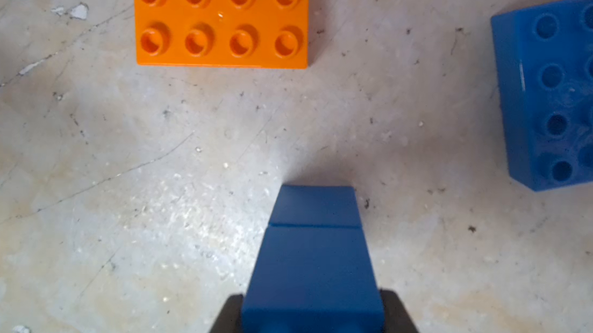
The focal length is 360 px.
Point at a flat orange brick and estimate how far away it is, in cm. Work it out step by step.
Location: (221, 20)
Endpoints: (134, 20), (309, 21)
Size in the image = sqrt((309 - 134)^2 + (21 - 20)^2) = 175 px
Real size: about 6.5 cm
Distance from the camera = focal length * real size / size in the image = 360 * 6.5 / 175 = 13.4 cm
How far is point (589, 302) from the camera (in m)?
0.163
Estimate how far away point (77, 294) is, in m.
0.169
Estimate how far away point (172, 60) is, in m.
0.137
